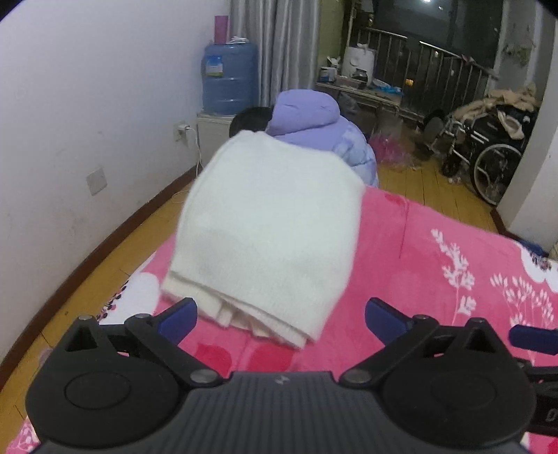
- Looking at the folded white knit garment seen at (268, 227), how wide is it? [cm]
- Probably around 23.0 centimeters.
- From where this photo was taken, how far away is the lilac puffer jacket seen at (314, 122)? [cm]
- I'd estimate 77.7 centimeters.
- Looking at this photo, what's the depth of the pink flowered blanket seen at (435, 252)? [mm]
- Roughly 418 millimeters.
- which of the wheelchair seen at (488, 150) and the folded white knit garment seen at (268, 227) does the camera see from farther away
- The wheelchair is further.
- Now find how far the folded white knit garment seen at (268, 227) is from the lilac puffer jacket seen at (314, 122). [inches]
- roughly 23.8 inches
